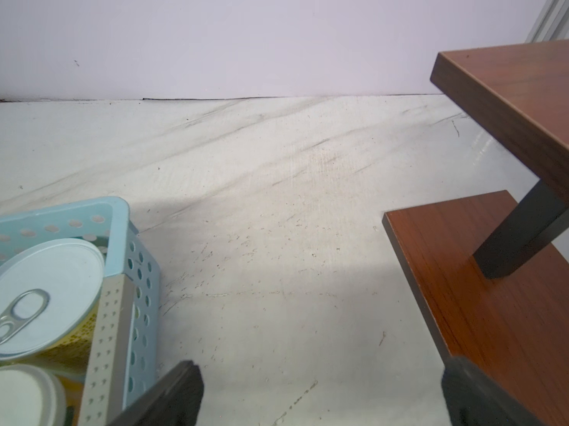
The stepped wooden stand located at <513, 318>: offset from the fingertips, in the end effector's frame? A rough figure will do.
16 centimetres right, then 7 centimetres down, then 10 centimetres forward
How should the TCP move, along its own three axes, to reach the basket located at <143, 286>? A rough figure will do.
14 centimetres left, then 4 centimetres down, then 10 centimetres forward
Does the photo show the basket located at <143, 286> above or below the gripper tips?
above
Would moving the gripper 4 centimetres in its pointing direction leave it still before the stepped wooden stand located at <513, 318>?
yes
